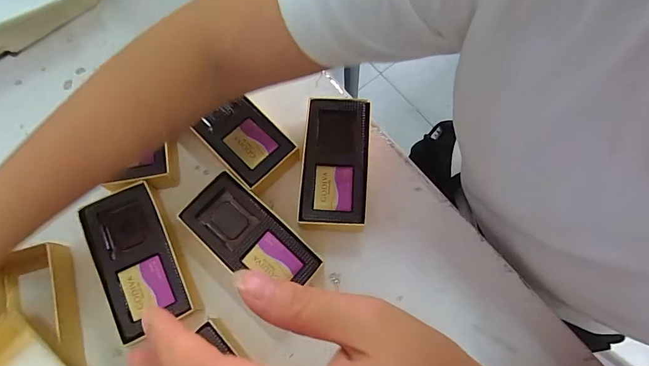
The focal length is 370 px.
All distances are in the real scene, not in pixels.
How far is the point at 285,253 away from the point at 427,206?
0.452ft

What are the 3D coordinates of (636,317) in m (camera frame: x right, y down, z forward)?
(0.198, 0.085, 0.231)

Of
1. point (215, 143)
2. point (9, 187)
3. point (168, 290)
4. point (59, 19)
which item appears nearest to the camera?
point (9, 187)

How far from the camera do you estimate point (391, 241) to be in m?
0.327

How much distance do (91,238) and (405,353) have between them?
0.261 meters

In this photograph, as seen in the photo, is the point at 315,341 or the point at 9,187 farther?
the point at 315,341

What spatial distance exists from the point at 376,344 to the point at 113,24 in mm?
414

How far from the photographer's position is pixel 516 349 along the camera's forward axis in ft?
0.978

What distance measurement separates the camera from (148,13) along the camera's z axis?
0.397 meters

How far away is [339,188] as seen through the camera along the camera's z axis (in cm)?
30.6

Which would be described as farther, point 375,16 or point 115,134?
point 115,134

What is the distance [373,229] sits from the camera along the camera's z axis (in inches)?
12.98

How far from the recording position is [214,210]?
0.303 m

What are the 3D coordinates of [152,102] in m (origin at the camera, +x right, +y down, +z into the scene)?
(-0.109, -0.051, 0.234)

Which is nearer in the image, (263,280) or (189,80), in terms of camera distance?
(263,280)

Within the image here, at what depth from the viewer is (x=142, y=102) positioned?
0.232 meters

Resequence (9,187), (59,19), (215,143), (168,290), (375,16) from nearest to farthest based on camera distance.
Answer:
(375,16), (9,187), (168,290), (215,143), (59,19)

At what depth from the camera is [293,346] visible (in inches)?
11.72

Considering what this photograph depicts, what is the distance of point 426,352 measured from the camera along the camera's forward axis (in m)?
0.130

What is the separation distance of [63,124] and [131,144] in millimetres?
38

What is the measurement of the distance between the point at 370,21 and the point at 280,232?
0.168 metres

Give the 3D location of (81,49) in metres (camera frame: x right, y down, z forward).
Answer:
(-0.245, -0.135, 0.374)

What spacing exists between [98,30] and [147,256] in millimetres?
251
